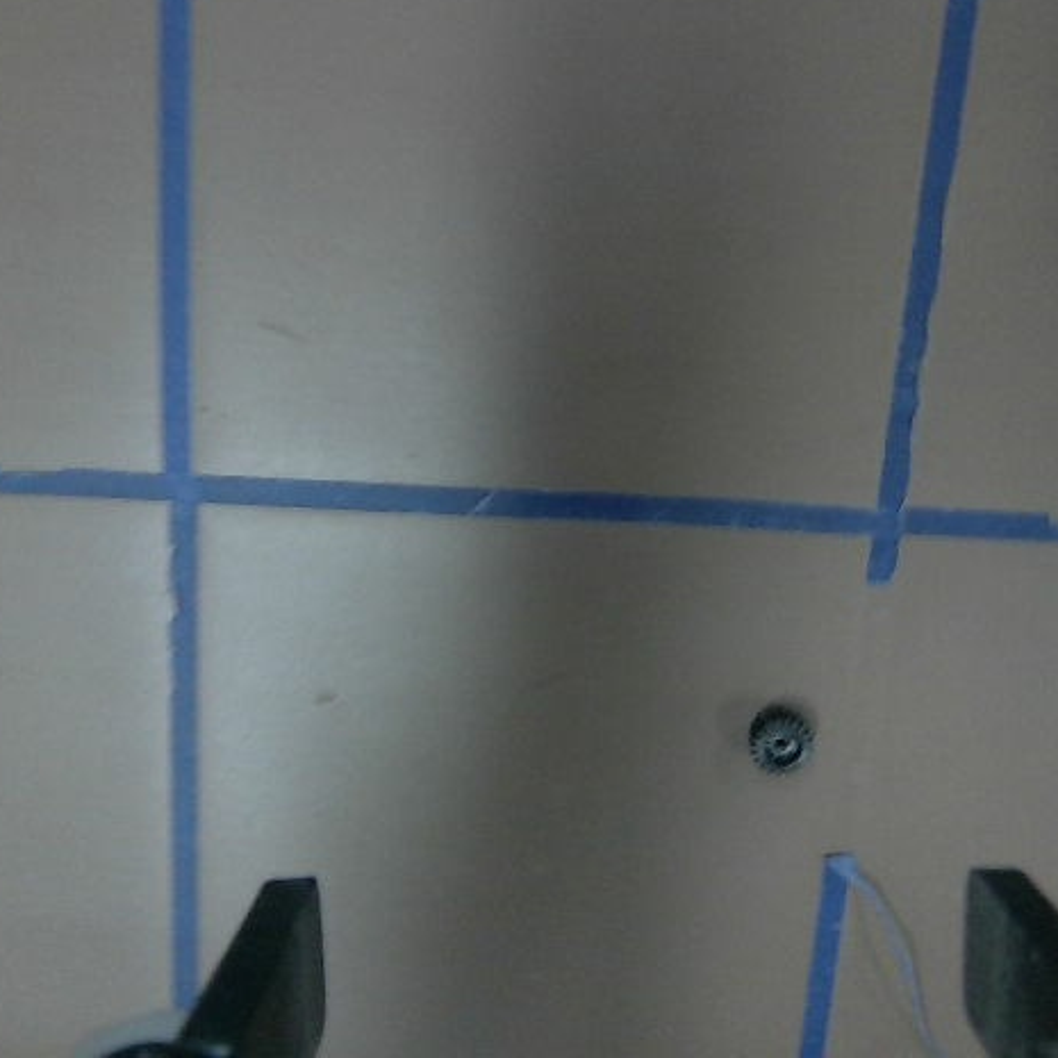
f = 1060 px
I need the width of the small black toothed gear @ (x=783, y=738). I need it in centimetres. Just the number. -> 2.2
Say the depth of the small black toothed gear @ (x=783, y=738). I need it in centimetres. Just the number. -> 35.9
